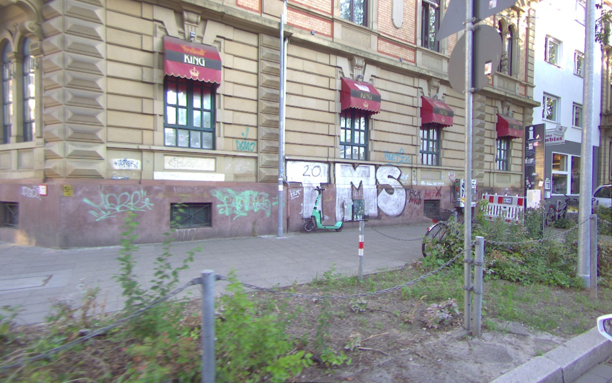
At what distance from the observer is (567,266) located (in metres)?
5.12

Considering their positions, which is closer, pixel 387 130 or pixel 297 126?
pixel 297 126

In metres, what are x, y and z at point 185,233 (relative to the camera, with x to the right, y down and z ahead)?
(-2.74, 0.86, 7.03)

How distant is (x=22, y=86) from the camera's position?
6.74 m

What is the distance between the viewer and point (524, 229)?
632 centimetres

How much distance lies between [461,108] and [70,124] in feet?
21.7

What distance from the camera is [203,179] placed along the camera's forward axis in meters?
7.21

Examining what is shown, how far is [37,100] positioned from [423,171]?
10.8 metres

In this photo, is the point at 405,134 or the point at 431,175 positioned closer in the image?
the point at 405,134

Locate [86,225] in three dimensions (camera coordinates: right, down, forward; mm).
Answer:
(-4299, 597, 6092)

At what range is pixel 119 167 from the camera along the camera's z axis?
21.2 feet

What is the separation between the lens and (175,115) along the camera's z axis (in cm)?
709

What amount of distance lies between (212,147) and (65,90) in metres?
2.88

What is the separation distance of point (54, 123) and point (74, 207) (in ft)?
5.09

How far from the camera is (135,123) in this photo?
6.57 meters

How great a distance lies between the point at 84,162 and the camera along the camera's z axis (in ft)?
20.0

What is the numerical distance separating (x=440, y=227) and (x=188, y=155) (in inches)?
218

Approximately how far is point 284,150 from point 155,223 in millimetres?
3562

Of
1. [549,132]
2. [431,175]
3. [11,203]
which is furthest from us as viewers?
[549,132]

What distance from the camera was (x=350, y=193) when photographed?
9.46m

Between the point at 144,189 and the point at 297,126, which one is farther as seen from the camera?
the point at 297,126

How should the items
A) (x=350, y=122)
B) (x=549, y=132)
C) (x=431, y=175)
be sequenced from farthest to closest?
(x=549, y=132) → (x=431, y=175) → (x=350, y=122)

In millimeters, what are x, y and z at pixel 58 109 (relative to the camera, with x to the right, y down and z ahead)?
(-4702, -1525, 5905)
